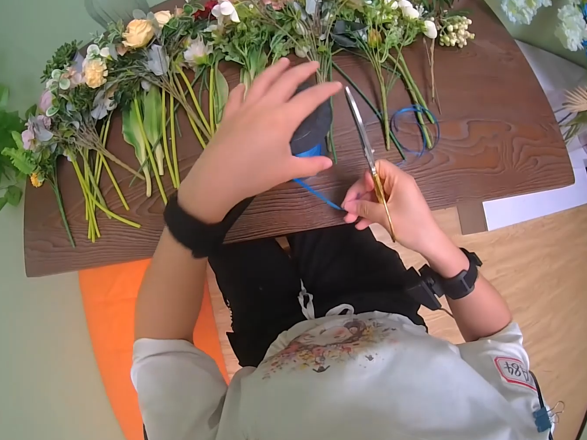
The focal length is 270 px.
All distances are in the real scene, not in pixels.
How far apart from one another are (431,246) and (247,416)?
23.8 cm

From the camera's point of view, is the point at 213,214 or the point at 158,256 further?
the point at 158,256

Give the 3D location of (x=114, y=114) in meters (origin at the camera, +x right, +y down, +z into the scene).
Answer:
(-0.325, -0.197, 0.385)

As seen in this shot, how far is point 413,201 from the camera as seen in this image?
0.803 feet

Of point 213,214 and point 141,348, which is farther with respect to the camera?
point 141,348

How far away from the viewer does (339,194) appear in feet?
1.083

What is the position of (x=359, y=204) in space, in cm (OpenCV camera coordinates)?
(7.0, -1.6, 27.9)

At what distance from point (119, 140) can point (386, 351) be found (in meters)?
0.505

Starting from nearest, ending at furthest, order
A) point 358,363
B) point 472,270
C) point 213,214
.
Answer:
point 213,214, point 358,363, point 472,270

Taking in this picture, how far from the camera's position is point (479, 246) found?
103.6 cm

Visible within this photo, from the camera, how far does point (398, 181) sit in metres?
0.249

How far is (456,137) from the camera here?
336 millimetres

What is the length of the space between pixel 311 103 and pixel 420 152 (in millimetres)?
204

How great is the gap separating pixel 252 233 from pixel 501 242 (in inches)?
50.85

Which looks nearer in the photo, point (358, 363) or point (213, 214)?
point (213, 214)

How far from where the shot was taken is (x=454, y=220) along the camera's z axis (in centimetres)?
106.4

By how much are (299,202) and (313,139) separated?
108mm

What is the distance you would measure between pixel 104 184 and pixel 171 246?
27.6 cm

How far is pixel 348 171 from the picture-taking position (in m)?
0.332

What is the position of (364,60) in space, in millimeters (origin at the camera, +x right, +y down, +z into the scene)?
(111, -251, 358)

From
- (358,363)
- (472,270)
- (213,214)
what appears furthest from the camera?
(472,270)

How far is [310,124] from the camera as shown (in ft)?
0.815

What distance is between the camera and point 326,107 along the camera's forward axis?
24.9 cm
